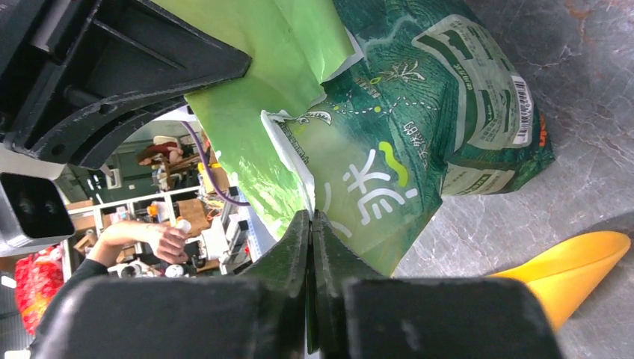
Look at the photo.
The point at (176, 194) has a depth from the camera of 396.8 centimeters.
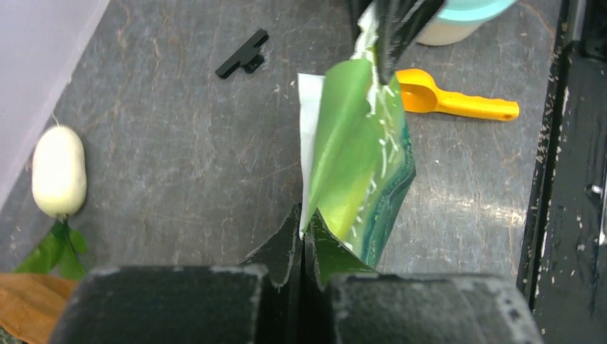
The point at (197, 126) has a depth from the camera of 45.6 centimeters.
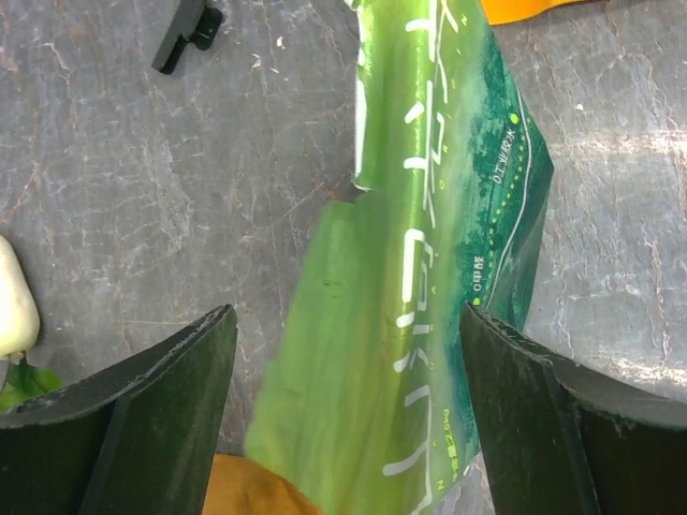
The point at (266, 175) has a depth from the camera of 38.0 centimeters.
